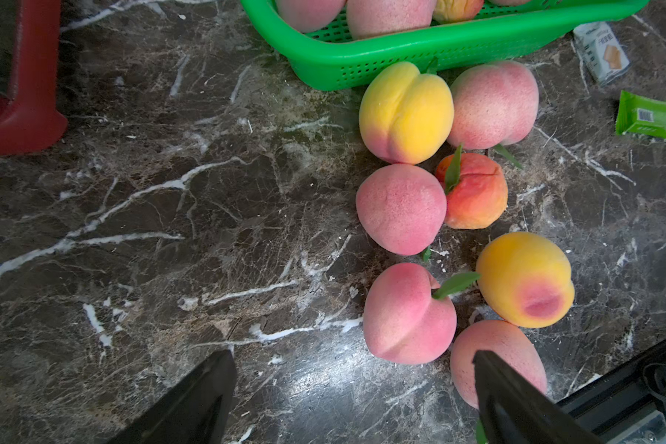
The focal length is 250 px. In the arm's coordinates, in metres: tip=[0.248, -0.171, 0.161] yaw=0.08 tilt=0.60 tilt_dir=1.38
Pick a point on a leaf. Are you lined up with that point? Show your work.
Leaf: pixel (457, 285)
Spot straight below the gripper: (325, 293)
Offset right in the picture ~ 0.099 m
Offset up in the picture ~ 0.012 m
Picture right, in the arm's axes = (cos(yaw), sin(yaw)) = (cos(0.08), sin(0.08)) = (0.997, 0.080)
Picture up, in the arm's axes = (-sin(yaw), cos(yaw)) = (-0.080, 0.997)
Move = offset right * picture right + offset up * picture up = 0.099 * (0.997, 0.080) + 0.012 * (-0.080, 0.997) = (0.098, 0.020) m
New position = tip + move = (0.248, -0.171) + (0.098, 0.020) = (0.346, -0.151) m
Length of the move = sqrt(0.098**2 + 0.020**2) = 0.100 m
Lined up (within 0.02 m)? 0.100 >= 0.02, so no
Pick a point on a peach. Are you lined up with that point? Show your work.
Peach: pixel (526, 287)
Spot straight below the gripper: (325, 293)
Offset right in the picture ~ 0.162 m
Offset up in the picture ~ 0.009 m
Picture right, in the arm's axes = (cos(yaw), sin(yaw)) = (cos(0.08), sin(0.08)) = (0.997, 0.080)
Picture up, in the arm's axes = (-sin(yaw), cos(yaw)) = (-0.080, 0.997)
Move = offset right * picture right + offset up * picture up = 0.162 * (0.997, 0.080) + 0.009 * (-0.080, 0.997) = (0.161, 0.022) m
New position = tip + move = (0.248, -0.171) + (0.161, 0.022) = (0.409, -0.149) m
Length of the move = sqrt(0.161**2 + 0.022**2) = 0.162 m
Lined up (within 0.02 m)? 0.162 >= 0.02, so no
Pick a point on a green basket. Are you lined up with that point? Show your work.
Green basket: pixel (334, 62)
Spot straight below the gripper: (325, 293)
Offset right in the picture ~ -0.002 m
Offset up in the picture ~ 0.156 m
Picture right, in the arm's axes = (cos(yaw), sin(yaw)) = (cos(0.08), sin(0.08)) = (0.997, 0.080)
Picture up, in the arm's axes = (-sin(yaw), cos(yaw)) = (-0.080, 0.997)
Move = offset right * picture right + offset up * picture up = -0.002 * (0.997, 0.080) + 0.156 * (-0.080, 0.997) = (-0.014, 0.155) m
New position = tip + move = (0.248, -0.171) + (-0.014, 0.155) = (0.234, -0.016) m
Length of the move = sqrt((-0.014)**2 + 0.155**2) = 0.156 m
Lined up (within 0.02 m)? 0.156 >= 0.02, so no
